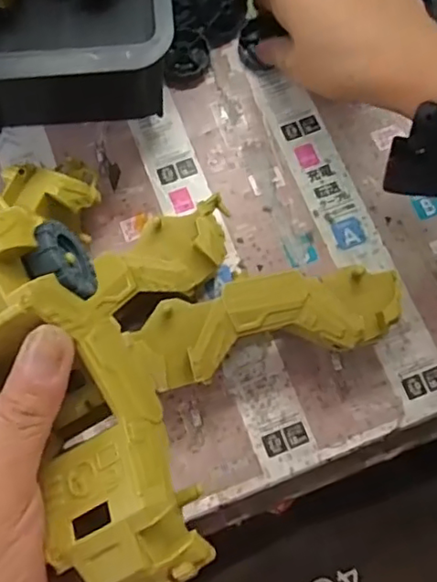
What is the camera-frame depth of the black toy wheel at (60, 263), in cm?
26.2
